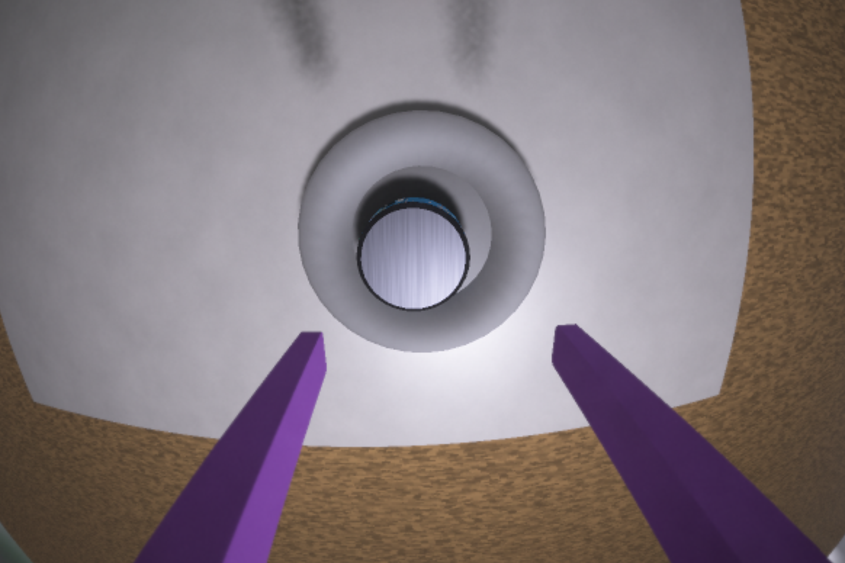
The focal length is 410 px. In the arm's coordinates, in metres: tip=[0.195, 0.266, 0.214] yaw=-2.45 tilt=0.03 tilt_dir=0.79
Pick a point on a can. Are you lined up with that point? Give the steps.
Can: pixel (413, 254)
Where the gripper would land: (431, 240)
Offset right in the image ≈ -0.013 m
Offset up in the image ≈ -0.010 m
Image right, in the arm's axes = (cos(yaw), sin(yaw)) = (cos(-2.45), sin(-2.45)) = (-0.770, -0.638)
Image up, in the arm's axes = (-sin(yaw), cos(yaw)) = (0.638, -0.770)
Move = offset right × image right + offset up × image up = -0.013 × (-0.770, -0.638) + (-0.010) × (0.638, -0.770) = (0.004, 0.016) m
New position = tip + move = (0.195, 0.266) + (0.004, 0.016) = (0.199, 0.282) m
Distance to move = √(0.004² + 0.016²) = 0.016 m
Lined up (within 0.02 m)? 0.016 < 0.02, so yes
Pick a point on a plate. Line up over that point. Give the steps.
Plate: pixel (446, 177)
Where the gripper would land: (431, 240)
Offset right in the image ≈ 0.013 m
Offset up in the image ≈ 0.042 m
Image right, in the arm's axes = (cos(yaw), sin(yaw)) = (cos(-2.45), sin(-2.45)) = (-0.770, -0.638)
Image up, in the arm's axes = (-sin(yaw), cos(yaw)) = (0.638, -0.770)
Move = offset right × image right + offset up × image up = 0.013 × (-0.770, -0.638) + 0.042 × (0.638, -0.770) = (0.017, -0.041) m
New position = tip + move = (0.195, 0.266) + (0.017, -0.041) = (0.212, 0.225) m
Distance to move = √(0.017² + (-0.041)²) = 0.044 m
Lined up before the move (within 0.02 m)? 0.044 ≥ 0.02, so no
